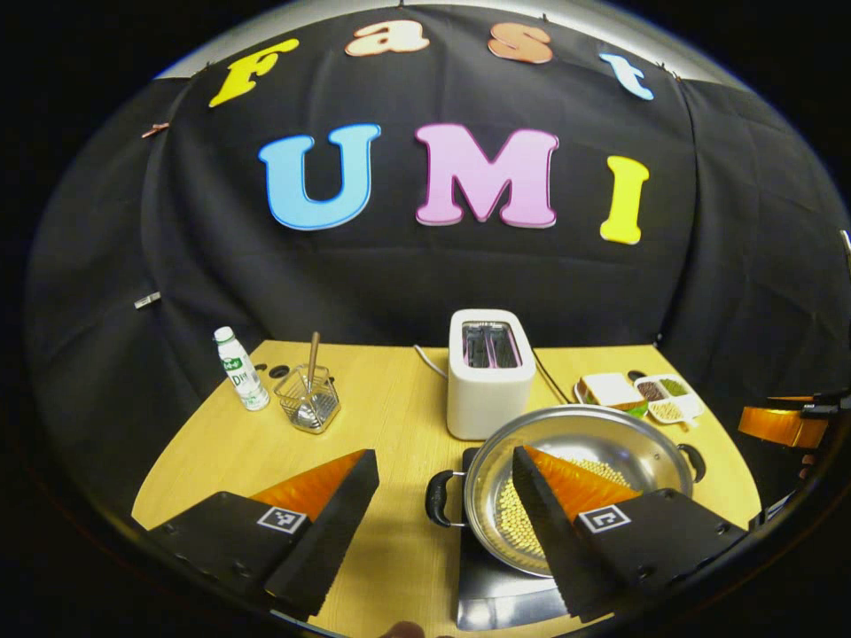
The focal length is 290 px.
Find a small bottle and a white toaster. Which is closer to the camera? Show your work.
Small bottle: pixel (239, 381), depth: about 42.6 cm
White toaster: pixel (490, 372), depth: about 36.6 cm
Depths: 36.6 < 42.6
Closer to the camera: white toaster
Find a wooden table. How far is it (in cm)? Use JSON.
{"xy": [259, 452], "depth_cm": 36.7}
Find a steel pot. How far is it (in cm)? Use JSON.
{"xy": [587, 432], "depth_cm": 32.3}
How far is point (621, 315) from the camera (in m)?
0.826
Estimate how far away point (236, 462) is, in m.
0.329
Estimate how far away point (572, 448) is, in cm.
32.1
